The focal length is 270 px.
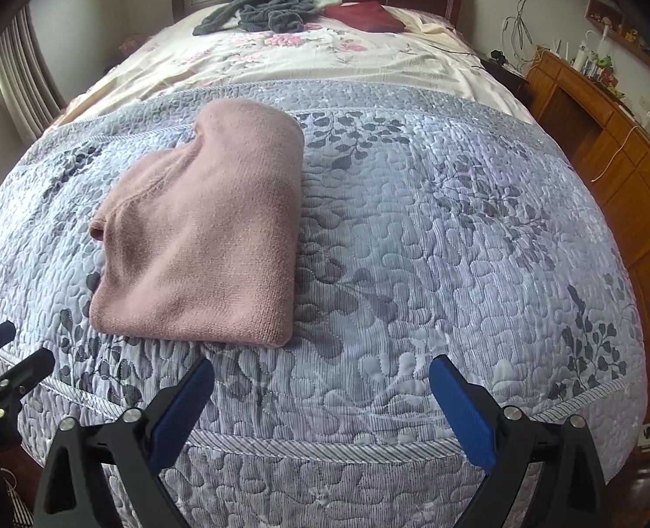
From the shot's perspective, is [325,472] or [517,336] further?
[517,336]

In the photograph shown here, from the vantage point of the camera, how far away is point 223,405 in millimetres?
199

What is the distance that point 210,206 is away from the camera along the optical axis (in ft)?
0.719

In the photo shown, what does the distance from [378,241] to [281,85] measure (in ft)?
1.587

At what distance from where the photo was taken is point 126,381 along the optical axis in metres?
0.195

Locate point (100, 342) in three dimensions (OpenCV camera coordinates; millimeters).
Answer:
(-254, 83, 214)

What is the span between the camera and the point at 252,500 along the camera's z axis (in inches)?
6.23

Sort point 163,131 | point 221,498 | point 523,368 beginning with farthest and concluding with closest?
point 163,131
point 523,368
point 221,498

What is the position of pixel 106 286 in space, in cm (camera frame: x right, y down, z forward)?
(-22.3, 1.9, 20.6)

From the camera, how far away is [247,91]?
0.511 meters

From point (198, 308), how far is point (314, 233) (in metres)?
0.137

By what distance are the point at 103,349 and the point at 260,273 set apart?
0.213 meters

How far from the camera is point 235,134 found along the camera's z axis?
0.821 feet

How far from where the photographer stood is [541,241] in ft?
0.921

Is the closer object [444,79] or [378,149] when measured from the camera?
[378,149]

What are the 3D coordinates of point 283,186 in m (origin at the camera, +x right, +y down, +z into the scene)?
(-0.036, -0.068, 0.227)

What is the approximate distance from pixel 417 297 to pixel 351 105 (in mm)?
387

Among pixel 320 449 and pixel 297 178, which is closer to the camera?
pixel 320 449

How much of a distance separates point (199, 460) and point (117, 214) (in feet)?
0.846

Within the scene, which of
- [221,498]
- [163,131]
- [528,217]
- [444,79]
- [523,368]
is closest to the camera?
[221,498]

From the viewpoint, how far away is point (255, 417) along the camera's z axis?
0.642 ft

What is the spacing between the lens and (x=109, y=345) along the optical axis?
0.699 feet

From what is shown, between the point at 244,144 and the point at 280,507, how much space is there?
1.113 ft
